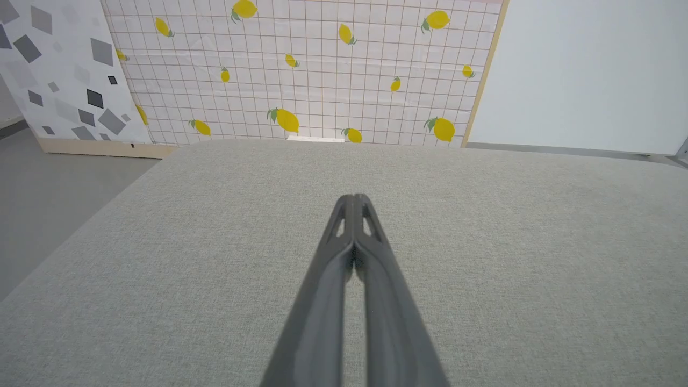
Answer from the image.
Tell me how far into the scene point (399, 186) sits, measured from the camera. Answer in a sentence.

The camera is separated from point (399, 186) by 367 mm.

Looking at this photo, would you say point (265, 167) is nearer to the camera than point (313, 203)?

No

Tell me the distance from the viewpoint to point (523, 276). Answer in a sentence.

The z-distance from the camera to point (523, 276) is 252 mm.

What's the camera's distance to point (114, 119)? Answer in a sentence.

Point (114, 119) sits 1027 mm from the camera.

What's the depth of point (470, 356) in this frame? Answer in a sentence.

The distance between the lens and point (470, 356) is 198 mm.

